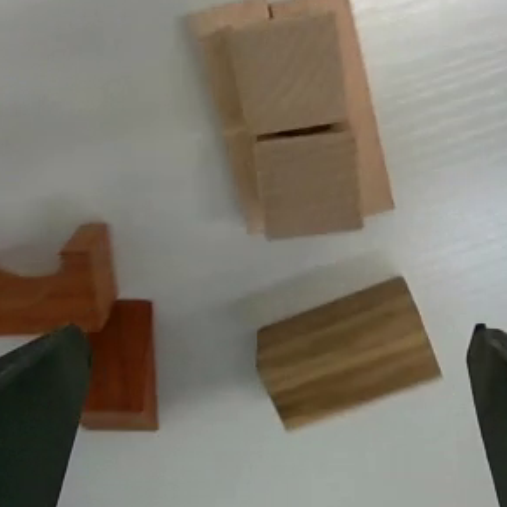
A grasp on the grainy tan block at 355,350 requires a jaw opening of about 38 millimeters.
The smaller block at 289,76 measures 29 millimeters across.
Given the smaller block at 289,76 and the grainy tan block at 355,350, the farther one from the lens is the grainy tan block.
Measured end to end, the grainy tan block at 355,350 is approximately 58 millimeters.
